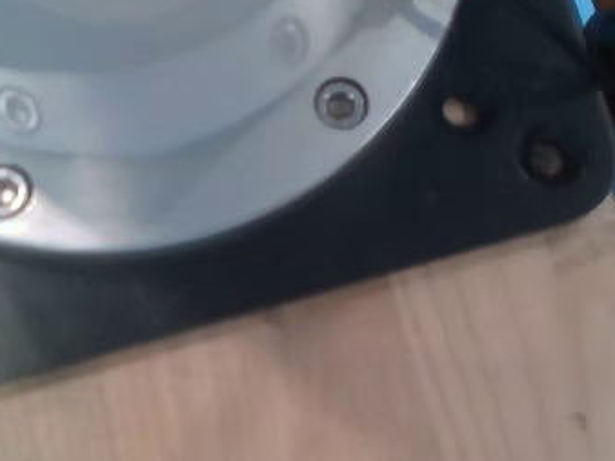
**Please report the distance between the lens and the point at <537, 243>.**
~192 mm

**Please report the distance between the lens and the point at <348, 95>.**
~162 mm

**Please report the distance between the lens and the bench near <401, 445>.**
~186 mm

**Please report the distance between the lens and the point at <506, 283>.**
~191 mm

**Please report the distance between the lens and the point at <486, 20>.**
~179 mm

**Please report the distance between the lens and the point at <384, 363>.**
~188 mm

